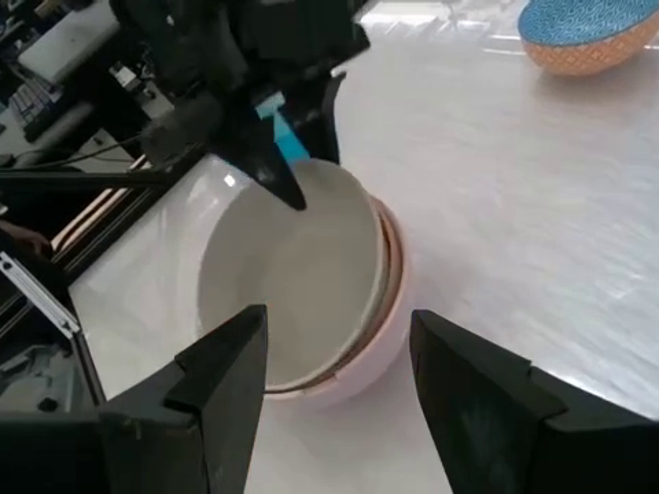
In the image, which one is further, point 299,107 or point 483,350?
point 299,107

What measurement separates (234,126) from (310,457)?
0.792 ft

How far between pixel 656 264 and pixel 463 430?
0.984 ft

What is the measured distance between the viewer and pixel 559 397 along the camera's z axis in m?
0.07

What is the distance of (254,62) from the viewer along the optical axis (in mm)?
283

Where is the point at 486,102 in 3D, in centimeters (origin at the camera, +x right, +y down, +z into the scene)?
(16.5, -15.3, 48.4)

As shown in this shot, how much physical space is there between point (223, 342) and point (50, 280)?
67.8cm

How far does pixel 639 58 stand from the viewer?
427 millimetres

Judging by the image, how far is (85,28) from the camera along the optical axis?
99.5 centimetres

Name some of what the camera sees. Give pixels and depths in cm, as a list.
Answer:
- salmon-orange bowl (584, 55): 40.2 cm

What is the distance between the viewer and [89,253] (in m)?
0.65

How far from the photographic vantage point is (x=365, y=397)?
13.30 inches

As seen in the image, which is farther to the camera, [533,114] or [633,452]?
[533,114]

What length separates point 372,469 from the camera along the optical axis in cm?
30.3

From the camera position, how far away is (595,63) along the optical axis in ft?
1.33

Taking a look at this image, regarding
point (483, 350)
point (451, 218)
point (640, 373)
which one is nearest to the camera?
point (483, 350)

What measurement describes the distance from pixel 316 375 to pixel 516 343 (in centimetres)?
14.5

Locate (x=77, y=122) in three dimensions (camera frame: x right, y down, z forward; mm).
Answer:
(-564, -278, 950)
